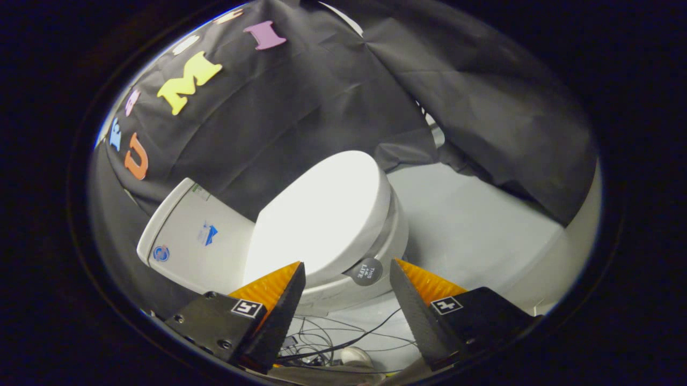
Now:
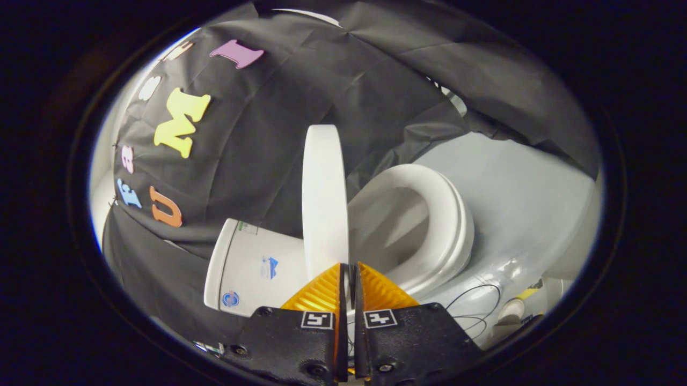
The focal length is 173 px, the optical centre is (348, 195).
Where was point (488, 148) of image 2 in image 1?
[451, 181]
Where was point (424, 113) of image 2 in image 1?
[400, 135]
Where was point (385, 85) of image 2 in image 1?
[375, 100]
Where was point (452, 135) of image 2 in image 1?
[420, 162]
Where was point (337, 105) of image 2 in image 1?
[323, 107]
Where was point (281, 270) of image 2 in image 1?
[218, 241]
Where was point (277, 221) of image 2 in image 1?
[233, 198]
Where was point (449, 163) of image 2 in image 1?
[409, 187]
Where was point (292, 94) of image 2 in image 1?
[289, 85]
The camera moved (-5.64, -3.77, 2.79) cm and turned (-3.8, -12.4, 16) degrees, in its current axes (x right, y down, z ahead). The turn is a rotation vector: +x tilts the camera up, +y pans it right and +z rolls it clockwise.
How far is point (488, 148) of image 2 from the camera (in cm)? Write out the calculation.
In image 1: (451, 181)
Lens distortion: too large to triangulate
Estimated depth ≈ 55.5 cm
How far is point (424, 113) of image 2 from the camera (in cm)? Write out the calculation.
In image 1: (400, 135)
Lens distortion: too large to triangulate
Estimated depth ≈ 77.6 cm
